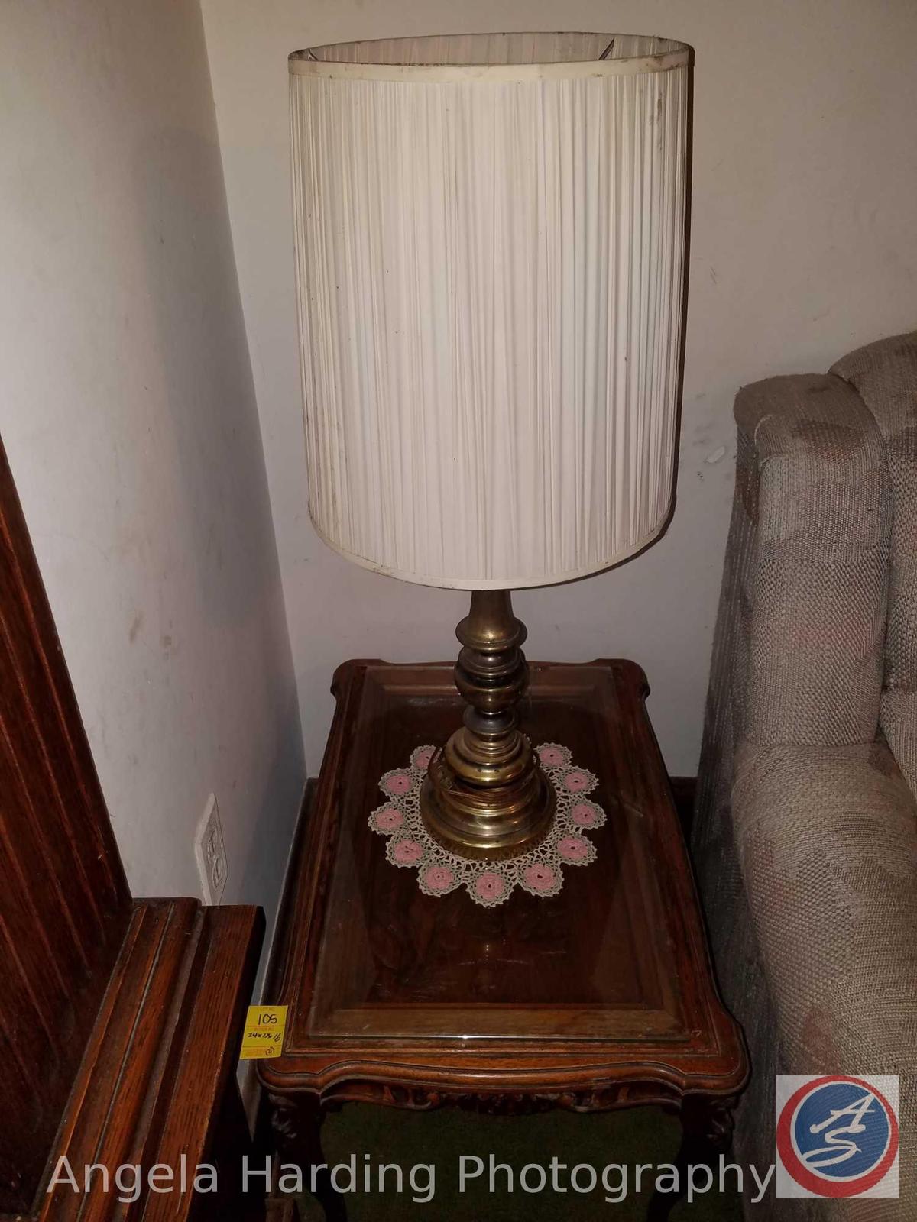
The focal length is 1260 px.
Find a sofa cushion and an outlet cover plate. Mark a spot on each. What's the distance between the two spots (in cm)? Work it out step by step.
Sofa cushion: pixel (812, 561), depth ≈ 136.8 cm
Outlet cover plate: pixel (211, 853), depth ≈ 141.3 cm
Gap across the image ≈ 73.8 cm
Depth gap = 141.3 − 136.8 = 4.5 cm
Distance = √(gap across the image² + depth gap²) = √(73.8² + 4.5²) = 73.9 cm
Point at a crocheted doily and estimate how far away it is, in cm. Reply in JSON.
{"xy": [489, 873], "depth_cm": 142.2}
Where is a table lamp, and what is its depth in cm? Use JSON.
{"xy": [492, 345], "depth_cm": 107.6}
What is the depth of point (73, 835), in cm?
98.7
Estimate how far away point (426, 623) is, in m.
1.846
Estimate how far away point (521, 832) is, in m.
1.454
